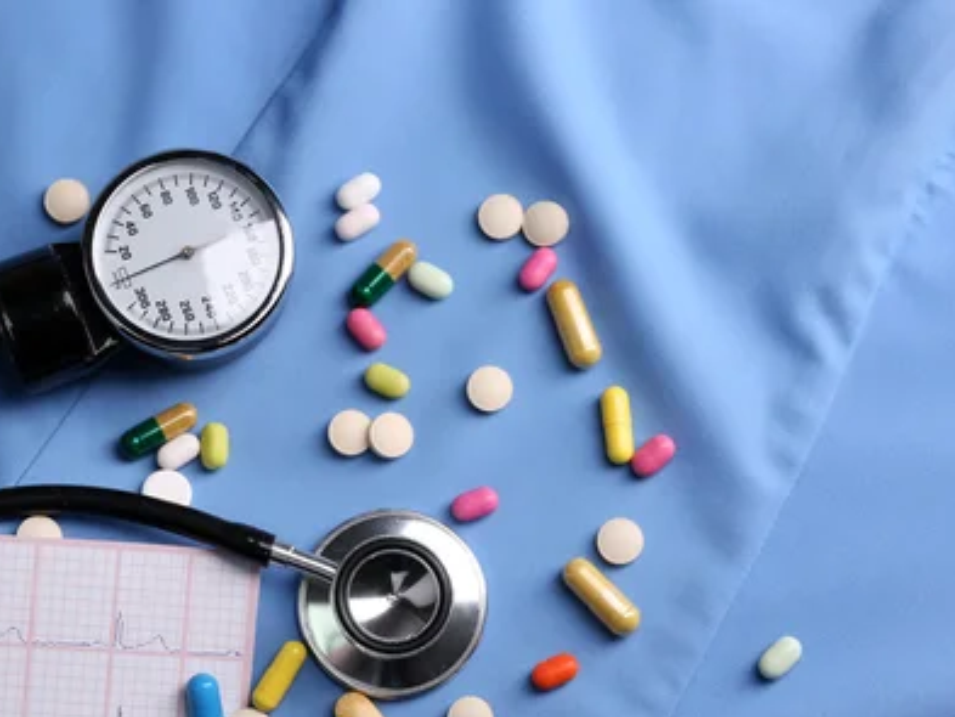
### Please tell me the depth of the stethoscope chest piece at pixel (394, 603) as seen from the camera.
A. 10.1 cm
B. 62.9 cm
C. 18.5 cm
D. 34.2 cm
B.

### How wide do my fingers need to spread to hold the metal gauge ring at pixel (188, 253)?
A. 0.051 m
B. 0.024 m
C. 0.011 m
A.

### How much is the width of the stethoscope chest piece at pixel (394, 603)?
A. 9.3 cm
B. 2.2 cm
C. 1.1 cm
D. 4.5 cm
D.

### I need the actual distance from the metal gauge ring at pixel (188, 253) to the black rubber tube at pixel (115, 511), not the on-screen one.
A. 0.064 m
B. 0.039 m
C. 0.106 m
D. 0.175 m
A.

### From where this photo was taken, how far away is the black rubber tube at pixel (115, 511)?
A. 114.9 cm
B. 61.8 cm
B.

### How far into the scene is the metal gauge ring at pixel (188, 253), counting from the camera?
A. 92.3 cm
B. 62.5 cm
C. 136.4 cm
B.

